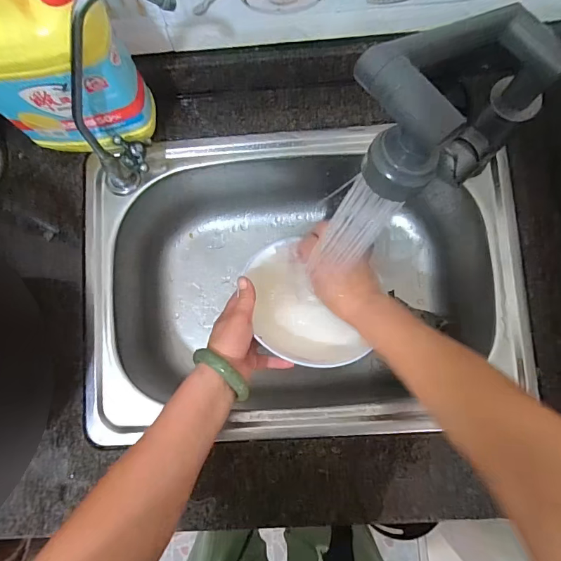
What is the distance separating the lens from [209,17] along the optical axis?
16.09 inches

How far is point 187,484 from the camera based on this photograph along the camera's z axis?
32.1cm

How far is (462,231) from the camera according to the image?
52.0 cm

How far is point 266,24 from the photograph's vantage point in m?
0.421

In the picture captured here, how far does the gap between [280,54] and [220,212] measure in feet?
0.792

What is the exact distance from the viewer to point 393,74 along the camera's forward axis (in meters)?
0.244

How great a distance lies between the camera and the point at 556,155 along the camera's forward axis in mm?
449

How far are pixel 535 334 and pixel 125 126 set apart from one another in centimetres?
51.2

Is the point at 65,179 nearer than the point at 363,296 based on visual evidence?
No

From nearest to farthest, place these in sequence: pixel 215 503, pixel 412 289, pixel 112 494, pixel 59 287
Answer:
pixel 112 494
pixel 215 503
pixel 59 287
pixel 412 289

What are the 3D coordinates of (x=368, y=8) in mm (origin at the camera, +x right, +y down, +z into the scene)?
(87, -270, 406)

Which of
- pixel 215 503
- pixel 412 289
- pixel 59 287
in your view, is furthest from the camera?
pixel 412 289

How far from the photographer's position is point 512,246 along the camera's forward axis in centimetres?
46.3

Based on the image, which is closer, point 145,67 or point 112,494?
point 112,494

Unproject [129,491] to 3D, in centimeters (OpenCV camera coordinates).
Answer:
(-11.7, 16.4, 29.2)

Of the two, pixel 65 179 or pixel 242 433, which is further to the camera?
pixel 65 179

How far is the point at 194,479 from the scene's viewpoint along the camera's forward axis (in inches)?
12.88

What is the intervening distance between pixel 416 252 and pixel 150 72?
42.8 centimetres

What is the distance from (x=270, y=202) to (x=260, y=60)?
19.7 centimetres

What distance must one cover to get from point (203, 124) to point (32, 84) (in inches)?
7.42

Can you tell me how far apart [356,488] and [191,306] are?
0.337m

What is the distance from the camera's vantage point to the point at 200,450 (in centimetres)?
33.9

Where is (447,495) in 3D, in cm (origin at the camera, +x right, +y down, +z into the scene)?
(17.8, 23.1, 41.6)
